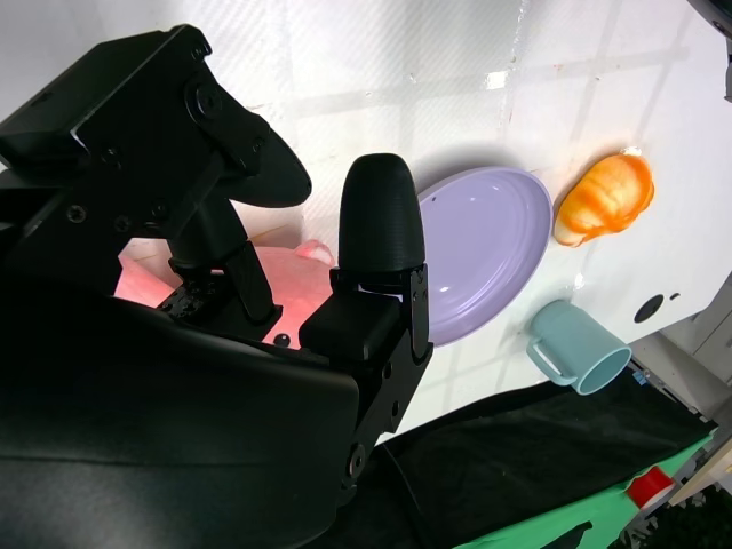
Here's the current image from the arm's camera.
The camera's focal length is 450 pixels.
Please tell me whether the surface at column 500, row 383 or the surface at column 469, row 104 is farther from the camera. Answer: the surface at column 500, row 383
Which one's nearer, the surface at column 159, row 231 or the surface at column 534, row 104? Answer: That's the surface at column 159, row 231.
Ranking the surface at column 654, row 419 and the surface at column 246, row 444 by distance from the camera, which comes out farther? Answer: The surface at column 654, row 419, I'd say.
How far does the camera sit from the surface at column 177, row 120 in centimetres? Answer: Approximately 8.4 cm.
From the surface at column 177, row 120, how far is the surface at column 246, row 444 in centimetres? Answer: My estimate is 6.0 cm.
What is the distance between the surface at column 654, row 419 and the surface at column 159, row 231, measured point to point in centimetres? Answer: Best guess: 118.8 cm.
